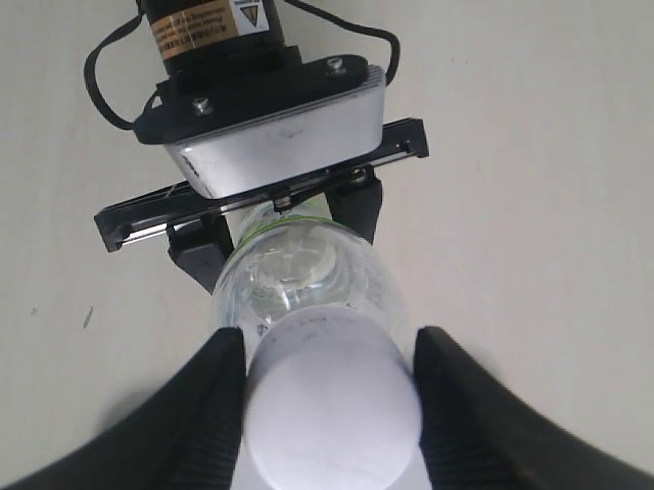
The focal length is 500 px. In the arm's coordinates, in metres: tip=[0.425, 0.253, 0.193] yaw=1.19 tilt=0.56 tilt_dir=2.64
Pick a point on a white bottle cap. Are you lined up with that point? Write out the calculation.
White bottle cap: pixel (331, 403)
Spot straight below the gripper: (332, 366)
Offset right in the image ≈ -0.002 m
Offset up in the image ≈ -0.005 m
Image right, in the arm's axes = (cos(yaw), sin(yaw)) = (cos(1.19), sin(1.19)) = (0.372, 0.928)
Image up, in the arm's axes = (-sin(yaw), cos(yaw)) = (-0.928, 0.372)
Move = offset right × image right + offset up × image up = -0.002 × (0.372, 0.928) + (-0.005) × (-0.928, 0.372) = (0.004, -0.004) m
Goal = tip + move = (0.425, 0.253) + (0.004, -0.004) = (0.429, 0.249) m
Distance to move = √(0.004² + (-0.004)²) = 0.006 m
Lined up (within 0.02 m)? 0.006 < 0.02, so yes
